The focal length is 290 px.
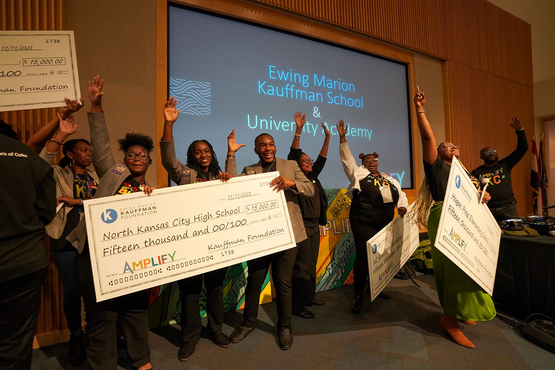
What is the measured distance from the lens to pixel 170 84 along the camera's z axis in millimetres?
2984

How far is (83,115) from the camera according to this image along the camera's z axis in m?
2.51

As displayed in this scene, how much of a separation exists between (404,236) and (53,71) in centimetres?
293

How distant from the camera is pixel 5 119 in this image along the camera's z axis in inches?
88.0

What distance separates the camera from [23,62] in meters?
1.68

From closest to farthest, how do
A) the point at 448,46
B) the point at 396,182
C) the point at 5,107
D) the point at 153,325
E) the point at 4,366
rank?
1. the point at 4,366
2. the point at 5,107
3. the point at 153,325
4. the point at 396,182
5. the point at 448,46

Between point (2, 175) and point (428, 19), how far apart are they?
5.93m

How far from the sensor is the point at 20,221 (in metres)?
1.17

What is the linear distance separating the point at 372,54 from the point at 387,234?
313 centimetres

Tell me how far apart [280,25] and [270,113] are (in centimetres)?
111

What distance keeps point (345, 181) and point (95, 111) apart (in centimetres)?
312

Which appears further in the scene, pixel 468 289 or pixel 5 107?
pixel 468 289

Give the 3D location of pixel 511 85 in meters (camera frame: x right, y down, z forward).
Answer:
(4.82, -2.05, 6.07)

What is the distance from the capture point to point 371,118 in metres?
4.39

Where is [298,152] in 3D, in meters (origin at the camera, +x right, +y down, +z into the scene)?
(0.20, -0.31, 2.79)

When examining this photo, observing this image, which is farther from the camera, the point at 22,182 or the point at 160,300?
the point at 160,300

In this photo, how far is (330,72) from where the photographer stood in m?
4.04

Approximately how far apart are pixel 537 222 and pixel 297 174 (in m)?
2.21

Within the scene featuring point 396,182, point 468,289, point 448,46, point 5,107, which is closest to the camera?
point 5,107

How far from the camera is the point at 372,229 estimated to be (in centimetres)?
273

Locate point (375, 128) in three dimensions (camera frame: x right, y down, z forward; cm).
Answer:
(147, -85, 442)

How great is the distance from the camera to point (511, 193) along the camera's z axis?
365 centimetres

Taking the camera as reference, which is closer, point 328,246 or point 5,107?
point 5,107
